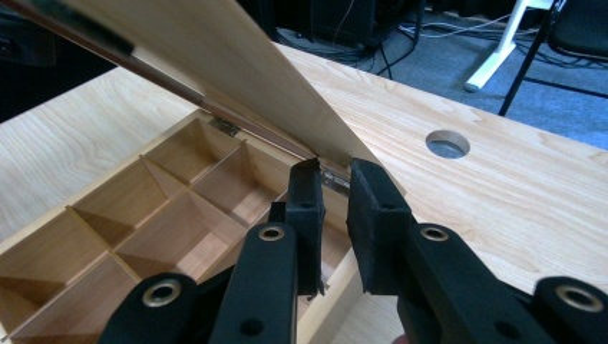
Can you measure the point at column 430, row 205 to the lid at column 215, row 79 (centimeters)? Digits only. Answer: 29.2
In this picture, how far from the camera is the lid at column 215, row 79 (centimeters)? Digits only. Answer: 6.9
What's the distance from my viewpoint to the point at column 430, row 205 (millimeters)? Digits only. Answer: 314
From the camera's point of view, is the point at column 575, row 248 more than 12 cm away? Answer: Yes
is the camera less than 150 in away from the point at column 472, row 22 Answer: Yes
